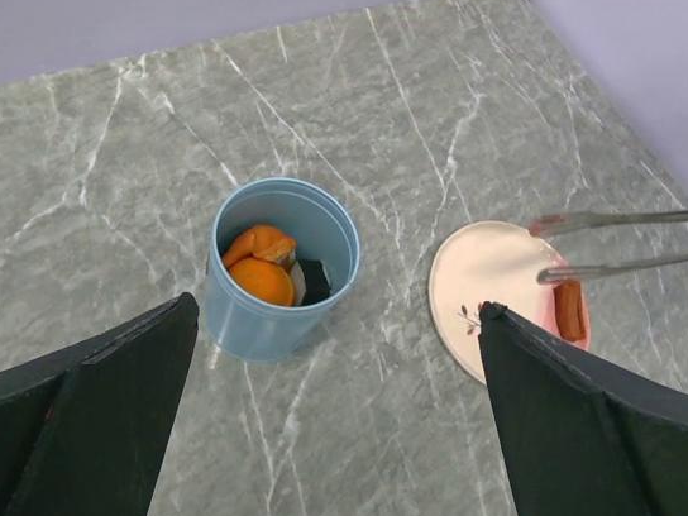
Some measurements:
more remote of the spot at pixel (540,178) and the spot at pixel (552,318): The spot at pixel (540,178).
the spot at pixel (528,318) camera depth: 56.6 centimeters.
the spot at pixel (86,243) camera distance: 46.5 centimeters.
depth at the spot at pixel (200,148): 54.0 centimeters.
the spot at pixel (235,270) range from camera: 39.5 centimeters.
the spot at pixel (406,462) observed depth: 46.9 centimeters.
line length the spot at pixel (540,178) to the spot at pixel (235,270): 47.0 centimeters.
